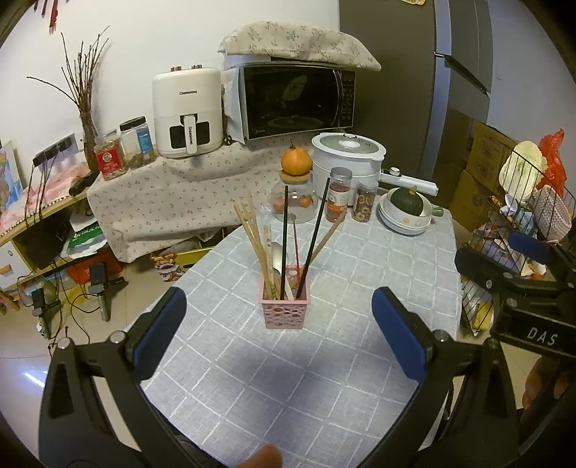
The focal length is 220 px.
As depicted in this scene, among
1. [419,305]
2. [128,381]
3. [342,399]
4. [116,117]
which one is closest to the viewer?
[128,381]

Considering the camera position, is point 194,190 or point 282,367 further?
point 194,190

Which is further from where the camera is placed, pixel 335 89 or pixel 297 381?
pixel 335 89

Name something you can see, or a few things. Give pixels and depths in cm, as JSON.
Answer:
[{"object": "pink perforated utensil holder", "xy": [286, 309], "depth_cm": 32.9}, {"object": "green squash", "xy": [409, 209], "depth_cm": 51.3}, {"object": "white cooker", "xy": [347, 154], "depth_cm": 54.8}, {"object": "metal spoon", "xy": [276, 254], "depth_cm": 35.1}, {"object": "grey checked tablecloth", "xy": [273, 377], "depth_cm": 29.9}]

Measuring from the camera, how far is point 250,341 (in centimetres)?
35.1

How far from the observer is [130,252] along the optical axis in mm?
666

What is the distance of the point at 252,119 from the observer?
2.020 ft

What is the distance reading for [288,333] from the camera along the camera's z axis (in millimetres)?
365

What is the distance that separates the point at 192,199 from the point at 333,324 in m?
0.58

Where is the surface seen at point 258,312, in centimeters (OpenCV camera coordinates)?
(-3.8, 16.3, 39.9)

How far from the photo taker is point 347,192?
0.55 metres

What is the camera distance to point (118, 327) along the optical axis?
0.58 m

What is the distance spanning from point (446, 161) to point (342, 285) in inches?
30.26

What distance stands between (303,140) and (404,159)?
446mm

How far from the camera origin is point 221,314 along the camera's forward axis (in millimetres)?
394

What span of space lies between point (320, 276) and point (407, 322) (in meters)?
0.40

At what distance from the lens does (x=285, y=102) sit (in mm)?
626

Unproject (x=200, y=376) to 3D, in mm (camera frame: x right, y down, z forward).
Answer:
(-130, 251, 294)
